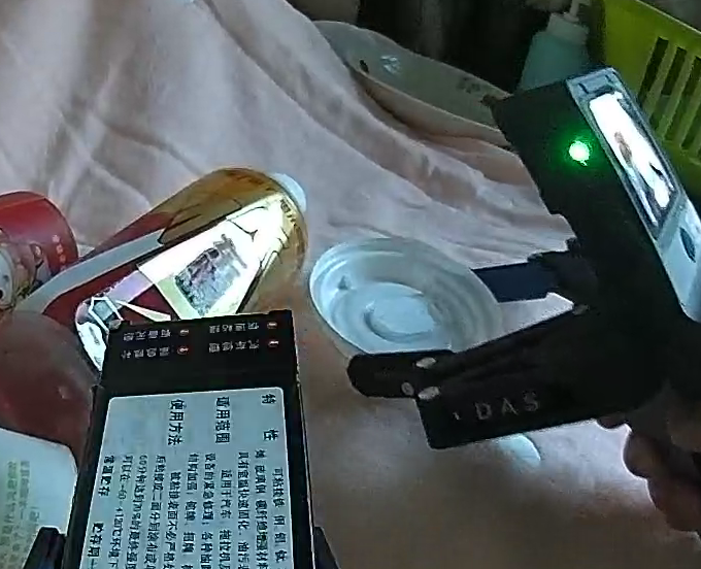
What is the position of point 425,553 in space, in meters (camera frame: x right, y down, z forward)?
(0.030, 0.094, 0.214)

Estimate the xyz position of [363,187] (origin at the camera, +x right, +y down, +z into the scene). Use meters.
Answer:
(0.010, -0.062, 0.404)

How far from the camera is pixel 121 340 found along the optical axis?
13.4 centimetres

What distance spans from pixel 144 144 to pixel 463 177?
0.706ft

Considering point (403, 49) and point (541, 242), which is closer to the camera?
point (541, 242)

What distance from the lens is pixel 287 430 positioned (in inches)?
4.62

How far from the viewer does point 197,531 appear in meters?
0.10

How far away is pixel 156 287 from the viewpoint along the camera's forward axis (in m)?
0.20

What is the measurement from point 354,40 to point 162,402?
1.726 feet

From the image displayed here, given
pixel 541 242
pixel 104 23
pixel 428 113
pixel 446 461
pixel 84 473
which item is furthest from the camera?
pixel 428 113

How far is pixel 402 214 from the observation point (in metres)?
0.39

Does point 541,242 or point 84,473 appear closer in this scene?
point 84,473

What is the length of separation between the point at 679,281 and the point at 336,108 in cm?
29.9

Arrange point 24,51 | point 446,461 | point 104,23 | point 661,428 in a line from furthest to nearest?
point 104,23
point 24,51
point 446,461
point 661,428

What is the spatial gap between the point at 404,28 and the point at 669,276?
58.3cm

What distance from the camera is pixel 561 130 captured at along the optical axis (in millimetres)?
180

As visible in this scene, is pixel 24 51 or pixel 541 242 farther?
pixel 541 242

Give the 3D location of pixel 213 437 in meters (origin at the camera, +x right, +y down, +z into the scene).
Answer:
(-0.025, 0.028, 0.114)

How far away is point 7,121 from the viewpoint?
0.30 metres

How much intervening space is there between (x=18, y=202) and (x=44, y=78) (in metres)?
0.13

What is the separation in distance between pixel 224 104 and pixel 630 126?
0.25m

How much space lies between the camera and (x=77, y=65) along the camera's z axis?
33.7cm

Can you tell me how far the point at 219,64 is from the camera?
38.5 centimetres
